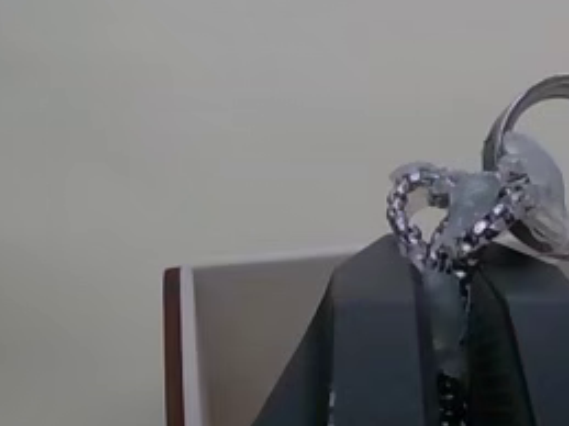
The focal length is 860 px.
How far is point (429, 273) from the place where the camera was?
0.293 ft

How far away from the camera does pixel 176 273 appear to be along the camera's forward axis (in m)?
0.190

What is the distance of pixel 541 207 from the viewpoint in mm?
86

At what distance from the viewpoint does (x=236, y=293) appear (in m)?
0.195

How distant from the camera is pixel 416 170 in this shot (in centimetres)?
9.4

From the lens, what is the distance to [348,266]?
88 millimetres

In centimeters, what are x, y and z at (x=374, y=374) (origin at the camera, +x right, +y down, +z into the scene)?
(0.7, 1.3, 6.9)

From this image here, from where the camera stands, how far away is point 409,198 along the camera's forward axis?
0.302 ft

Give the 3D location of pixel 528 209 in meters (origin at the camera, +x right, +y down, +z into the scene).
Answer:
(0.025, 0.000, 0.085)

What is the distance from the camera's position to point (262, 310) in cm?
19.9

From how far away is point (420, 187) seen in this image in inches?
3.57
